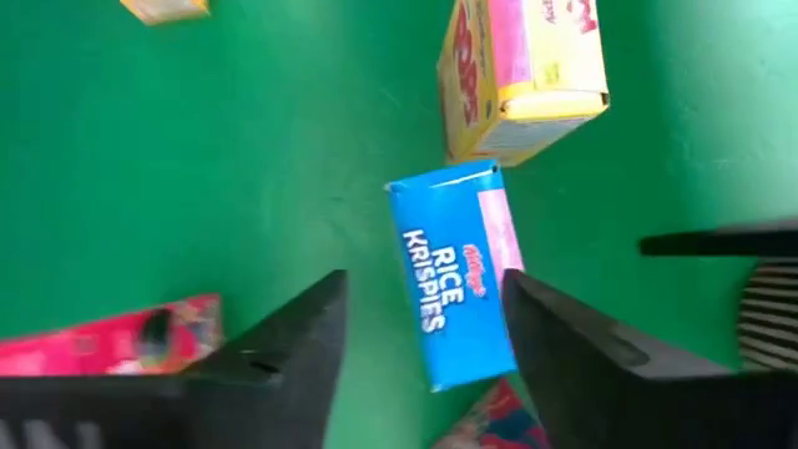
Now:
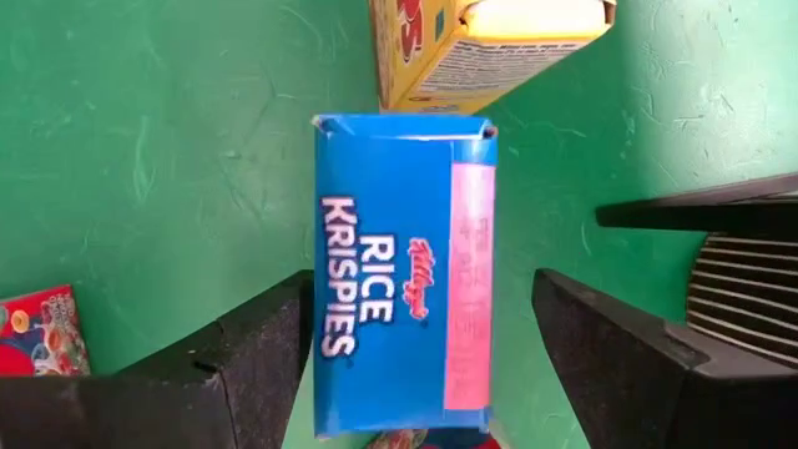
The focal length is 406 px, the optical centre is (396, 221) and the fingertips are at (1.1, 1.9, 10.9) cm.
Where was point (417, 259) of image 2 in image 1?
[471, 258]
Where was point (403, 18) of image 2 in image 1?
[464, 98]
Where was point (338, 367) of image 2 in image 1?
[436, 338]
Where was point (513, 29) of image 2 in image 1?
[538, 112]
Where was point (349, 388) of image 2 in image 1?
[447, 352]
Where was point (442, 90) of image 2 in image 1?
[494, 148]
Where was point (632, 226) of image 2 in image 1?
[672, 255]
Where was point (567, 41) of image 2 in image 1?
[578, 117]
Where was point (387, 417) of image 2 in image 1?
[475, 368]
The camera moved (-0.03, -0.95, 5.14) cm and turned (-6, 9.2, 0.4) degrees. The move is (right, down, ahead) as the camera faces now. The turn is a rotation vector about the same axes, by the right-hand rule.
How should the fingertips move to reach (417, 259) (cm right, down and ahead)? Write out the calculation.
Same point in image 1: (471, 258)
Lens distortion: small
Corrected for the turn = (471, 258) rotated by (6, -9.2, -0.4) degrees = (405, 215)
Disparity in y = 215 - 259 = -44 px
Pixels from centre = 215 - 221 = -6 px
Depth = (focal length × move down - pixels from centre × move ahead) / disparity = (406 × (-0.95) - (-6) × 5.14) / (-44) = (-385.7 - (-30.84)) / (-44) = -354.86 / (-44) = 8.1 cm
Right of the camera = (x - centre x) × depth / focal length = (417 - 396) × 8.1 / 406 = 0.4 cm
Down from the camera = (y - centre y) × depth / focal length = (259 - 221) × 8.1 / 406 = 0.8 cm
Offset = (right, down, depth) - fingertips = (0.4, 0.8, 8.1) - (1.1, 1.9, 10.9) = (-0.7, -1.1, -2.8) cm
If I closed now, would that point be between the fingertips? no
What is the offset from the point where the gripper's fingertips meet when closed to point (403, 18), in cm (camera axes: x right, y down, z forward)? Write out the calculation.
Same point in image 1: (464, 98)
Lens distortion: small
Corrected for the turn = (464, 98) rotated by (6, -9.2, -0.4) degrees = (398, 52)
Disparity in y = 52 - 18 = 34 px
Pixels from centre = 52 - 221 = -169 px
Depth = (focal length × move down - pixels from centre × move ahead) / disparity = (406 × (-0.95) - (-169) × 5.14) / 34 = (-385.7 - (-868.66)) / 34 = 482.96 / 34 = 14.2 cm
Right of the camera = (x - centre x) × depth / focal length = (403 - 396) × 14.2 / 406 = 0.2 cm
Down from the camera = (y - centre y) × depth / focal length = (18 - 221) × 14.2 / 406 = -7.1 cm
Offset = (right, down, depth) - fingertips = (0.2, -7.1, 14.2) - (1.1, 1.9, 10.9) = (-0.9, -9.0, 3.3) cm
If I closed now, would that point be between the fingertips? no
